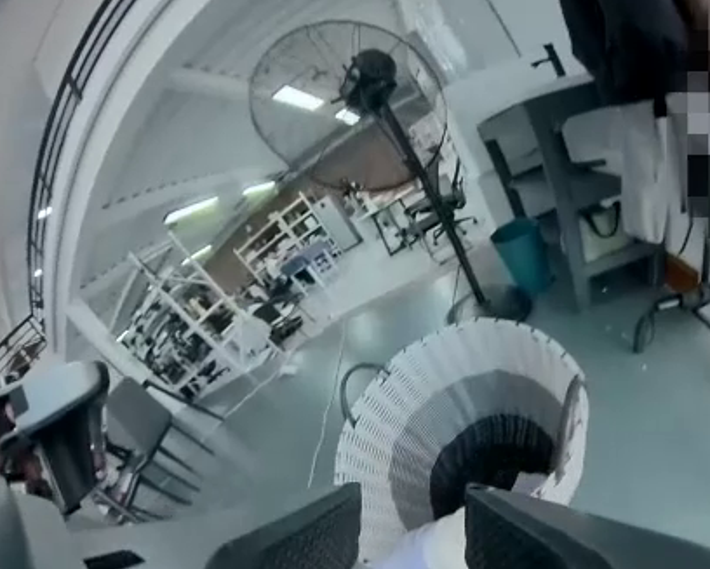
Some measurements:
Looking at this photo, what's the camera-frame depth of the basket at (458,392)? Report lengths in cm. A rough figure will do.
Estimated at 51 cm.
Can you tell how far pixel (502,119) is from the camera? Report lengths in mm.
It's roughly 761 mm from the lens.
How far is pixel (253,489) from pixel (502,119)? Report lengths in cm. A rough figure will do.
Straight line: 185 cm.
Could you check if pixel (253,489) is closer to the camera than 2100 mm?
yes
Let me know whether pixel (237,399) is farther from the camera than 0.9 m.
yes
